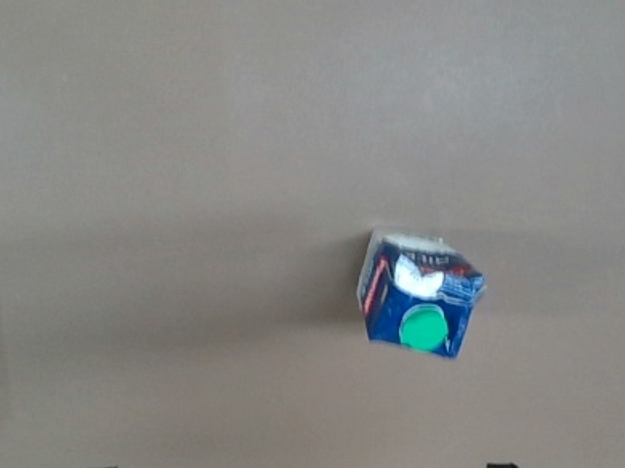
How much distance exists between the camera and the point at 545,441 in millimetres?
642

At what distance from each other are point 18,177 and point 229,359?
27.7cm

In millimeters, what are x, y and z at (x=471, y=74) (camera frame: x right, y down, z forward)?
(153, -153, 592)

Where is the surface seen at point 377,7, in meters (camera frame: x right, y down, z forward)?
(0.062, -0.214, 0.587)

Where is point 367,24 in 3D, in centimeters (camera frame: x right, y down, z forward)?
(5.3, -19.8, 59.0)

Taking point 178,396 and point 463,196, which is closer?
point 463,196

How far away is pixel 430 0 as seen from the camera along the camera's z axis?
58.4 cm

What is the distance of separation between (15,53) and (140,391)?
35.6cm

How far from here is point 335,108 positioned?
0.603 m

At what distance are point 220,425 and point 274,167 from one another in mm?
277

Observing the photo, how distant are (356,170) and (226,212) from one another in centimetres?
13.5

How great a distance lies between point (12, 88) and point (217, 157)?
208 mm

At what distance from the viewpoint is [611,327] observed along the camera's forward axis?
2.039ft

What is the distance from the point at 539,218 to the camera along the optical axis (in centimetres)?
60.9

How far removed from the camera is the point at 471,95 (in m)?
0.595

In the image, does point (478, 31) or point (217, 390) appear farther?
point (217, 390)

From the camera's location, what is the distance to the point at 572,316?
62.2cm

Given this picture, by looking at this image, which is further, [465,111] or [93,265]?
[93,265]

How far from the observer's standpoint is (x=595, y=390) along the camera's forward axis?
2.073ft

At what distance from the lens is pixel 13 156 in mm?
623

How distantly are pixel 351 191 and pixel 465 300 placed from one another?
21.7cm
